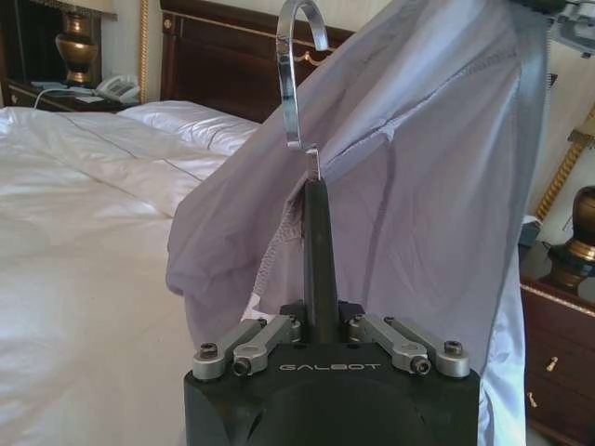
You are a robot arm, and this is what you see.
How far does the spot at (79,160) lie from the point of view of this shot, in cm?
117.1 cm
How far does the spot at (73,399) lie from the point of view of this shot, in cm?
50.1 cm
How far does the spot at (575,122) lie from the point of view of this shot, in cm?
142.4 cm
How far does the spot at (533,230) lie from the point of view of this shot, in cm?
137.1 cm
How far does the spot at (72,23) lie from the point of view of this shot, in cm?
210.2 cm
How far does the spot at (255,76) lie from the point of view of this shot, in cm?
193.0 cm
